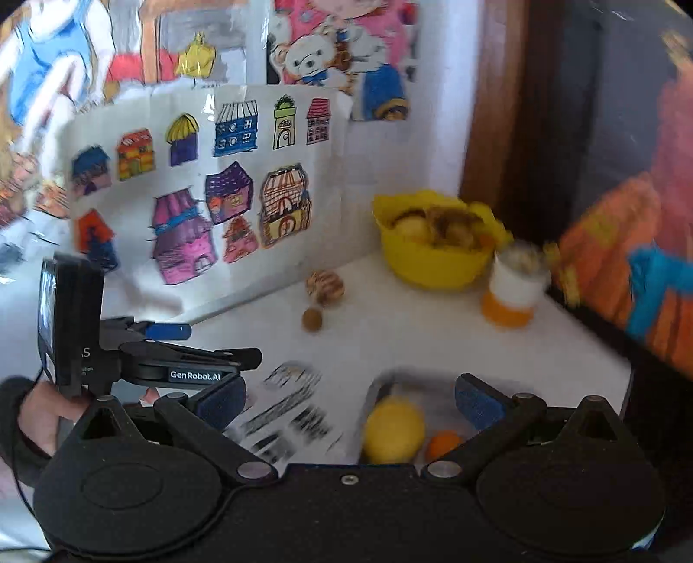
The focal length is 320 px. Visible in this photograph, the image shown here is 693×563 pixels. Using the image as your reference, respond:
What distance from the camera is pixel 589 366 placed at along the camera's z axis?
0.373 metres

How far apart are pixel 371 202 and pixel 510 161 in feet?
0.855

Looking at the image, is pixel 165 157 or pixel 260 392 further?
pixel 260 392

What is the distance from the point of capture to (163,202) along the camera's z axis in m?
0.294

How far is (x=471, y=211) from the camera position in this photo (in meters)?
0.516

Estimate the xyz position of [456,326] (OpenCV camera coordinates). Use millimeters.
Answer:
(148, 38, 434)

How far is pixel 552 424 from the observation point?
71mm

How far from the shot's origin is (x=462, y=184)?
53.4 cm

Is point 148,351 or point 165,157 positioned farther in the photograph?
point 165,157

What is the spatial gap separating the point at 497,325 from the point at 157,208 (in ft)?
1.517

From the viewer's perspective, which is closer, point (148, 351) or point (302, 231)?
point (148, 351)

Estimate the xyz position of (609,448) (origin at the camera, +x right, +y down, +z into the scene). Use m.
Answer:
(0.059, 0.034, 0.050)

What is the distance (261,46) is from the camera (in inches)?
10.47

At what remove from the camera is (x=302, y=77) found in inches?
12.64

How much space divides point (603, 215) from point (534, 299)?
36.3 cm

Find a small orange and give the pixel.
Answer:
[442,444]

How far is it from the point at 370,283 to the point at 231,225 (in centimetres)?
23.1

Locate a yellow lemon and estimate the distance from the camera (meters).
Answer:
(393, 429), 0.262 meters

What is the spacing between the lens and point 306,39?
291mm
